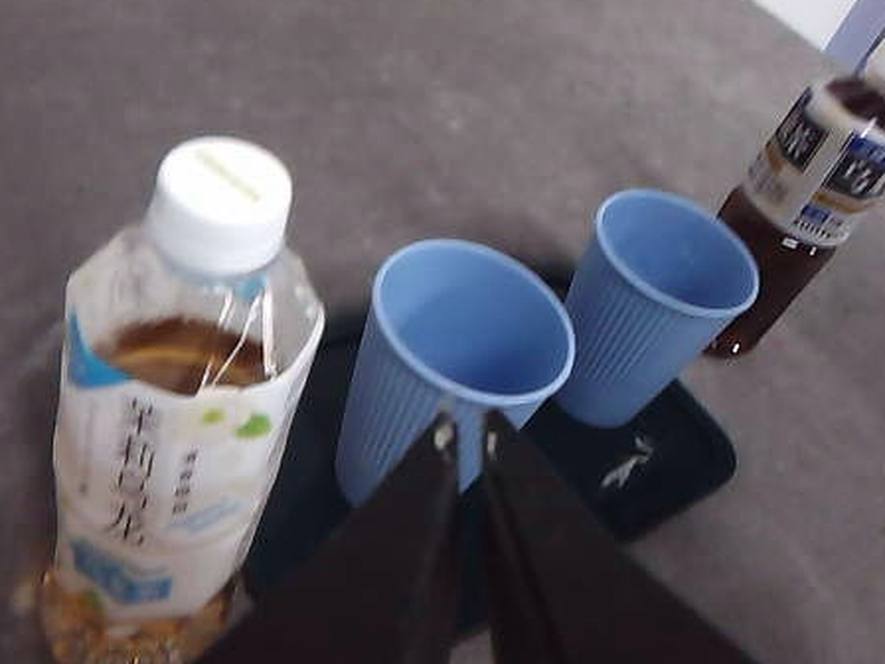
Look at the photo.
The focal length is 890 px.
Input: If a push sent the white cap at (216, 214) sliding away from the bottle at (836, 153), which direction would it head from the camera's viewpoint, right or left?
(1) right
(2) left
Output: (2) left
Input: Would swinging the camera right bring the bottle at (836, 153) closer to the middle of the image?
(1) no
(2) yes
Output: (2) yes
